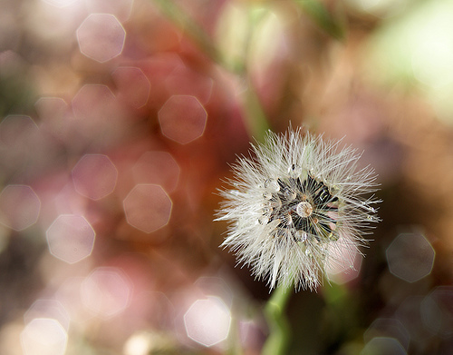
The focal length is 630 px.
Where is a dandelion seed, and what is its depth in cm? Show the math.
Position in the image: (298, 208)
Edge pixels: (244, 262), (354, 150)
Span in pixels = sqrt((354 - 244)^2 + (262 - 150)^2) = 157 px
Real span ≈ 2.4 cm
Depth = focal length * real span / span in pixels = 630 * 2.4 / 157 = 9.6 cm
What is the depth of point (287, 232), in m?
0.093
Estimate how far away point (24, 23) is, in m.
0.133
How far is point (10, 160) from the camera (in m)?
0.133
